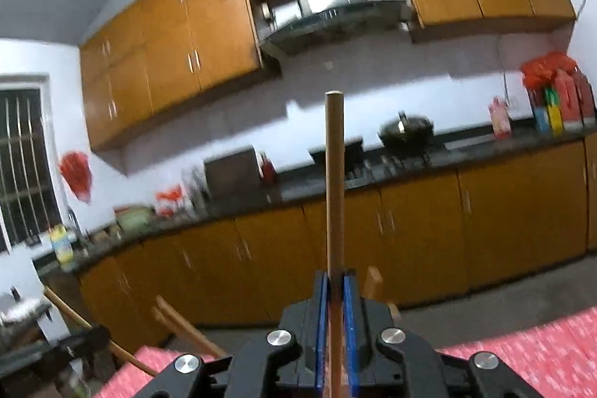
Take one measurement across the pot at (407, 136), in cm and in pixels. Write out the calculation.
True span ≈ 27.2 cm
Edges: (381, 128), (430, 141)
Span in pixels = sqrt((430 - 381)^2 + (141 - 128)^2) = 51 px
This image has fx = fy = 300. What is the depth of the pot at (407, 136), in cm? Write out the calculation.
Depth = focal length * true span / span in pixels = 300 * 27.2 / 51 = 160.0 cm
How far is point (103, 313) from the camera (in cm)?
117.6
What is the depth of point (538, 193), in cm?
126.6
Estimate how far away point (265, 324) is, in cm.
164.7
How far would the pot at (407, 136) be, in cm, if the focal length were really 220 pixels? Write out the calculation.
Depth = focal length * true span / span in pixels = 220 * 27.2 / 51 = 117.3 cm
